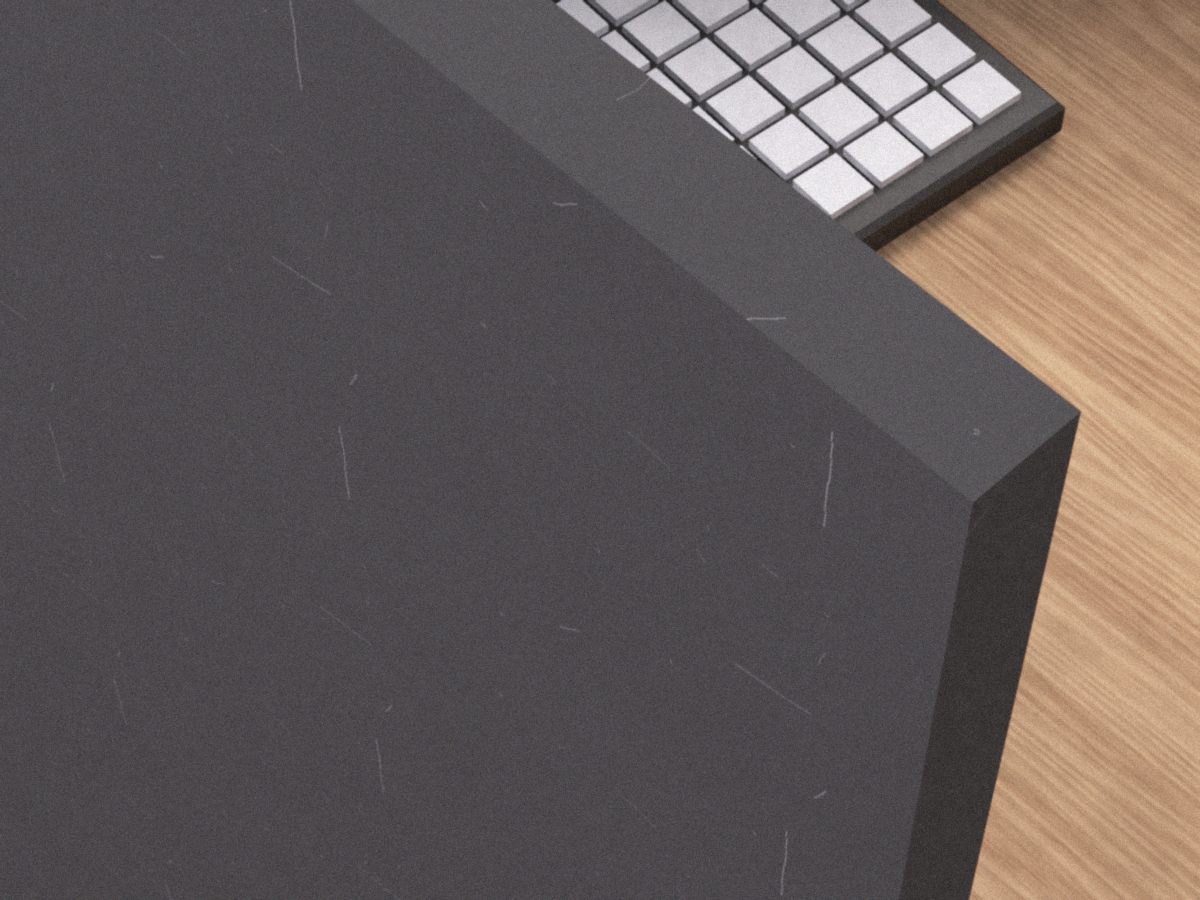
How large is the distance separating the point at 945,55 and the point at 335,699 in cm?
34.4

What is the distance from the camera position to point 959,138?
0.849 m

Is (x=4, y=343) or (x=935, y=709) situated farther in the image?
(x=4, y=343)

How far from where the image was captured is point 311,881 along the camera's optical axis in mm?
703

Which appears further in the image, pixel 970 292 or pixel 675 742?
pixel 970 292

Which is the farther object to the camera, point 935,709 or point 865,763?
point 865,763

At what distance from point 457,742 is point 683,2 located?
1.209ft

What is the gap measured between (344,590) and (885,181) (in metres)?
0.322

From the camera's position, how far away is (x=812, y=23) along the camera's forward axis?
871 millimetres

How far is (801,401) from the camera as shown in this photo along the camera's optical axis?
381 mm

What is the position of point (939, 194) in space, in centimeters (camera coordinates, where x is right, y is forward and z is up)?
(9.6, 84.3, 7.2)

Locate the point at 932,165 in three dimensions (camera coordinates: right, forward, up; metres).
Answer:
(0.094, 0.844, 0.081)

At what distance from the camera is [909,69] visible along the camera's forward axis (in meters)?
0.861

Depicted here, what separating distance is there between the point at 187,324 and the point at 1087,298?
363 millimetres

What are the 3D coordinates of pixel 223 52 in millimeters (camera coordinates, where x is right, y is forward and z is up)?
(-58, 455, 61)

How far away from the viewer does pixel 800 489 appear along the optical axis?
0.395 m

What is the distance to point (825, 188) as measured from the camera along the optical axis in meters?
0.835

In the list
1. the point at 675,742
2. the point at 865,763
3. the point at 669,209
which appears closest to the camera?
the point at 669,209

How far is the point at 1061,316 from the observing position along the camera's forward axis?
0.830 m

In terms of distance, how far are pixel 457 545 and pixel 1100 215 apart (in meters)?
0.396

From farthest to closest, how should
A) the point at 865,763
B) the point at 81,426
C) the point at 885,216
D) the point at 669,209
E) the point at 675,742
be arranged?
the point at 885,216 → the point at 81,426 → the point at 675,742 → the point at 865,763 → the point at 669,209

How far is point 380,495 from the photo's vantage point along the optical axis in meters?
0.516
